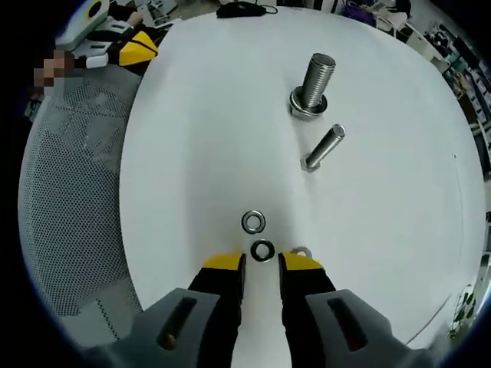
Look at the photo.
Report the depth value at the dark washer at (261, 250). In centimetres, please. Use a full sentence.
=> In this image, the depth of the dark washer at (261, 250) is roughly 12.3 cm.
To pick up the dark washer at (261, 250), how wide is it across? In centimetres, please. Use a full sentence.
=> To fit around the dark washer at (261, 250), the fingers should spread 2.0 cm.
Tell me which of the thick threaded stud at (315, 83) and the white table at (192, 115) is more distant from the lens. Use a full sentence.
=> Of the thick threaded stud at (315, 83) and the white table at (192, 115), the more distant from the viewpoint is the white table.
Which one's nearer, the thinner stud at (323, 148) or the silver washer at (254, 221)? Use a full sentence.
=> Depth-wise, of the thinner stud at (323, 148) and the silver washer at (254, 221), the nearer is the thinner stud.
